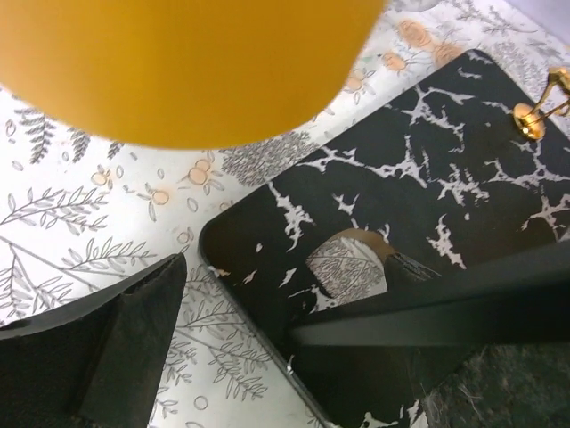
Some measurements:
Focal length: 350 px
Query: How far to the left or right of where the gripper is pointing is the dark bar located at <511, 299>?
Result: 3.9 centimetres right.
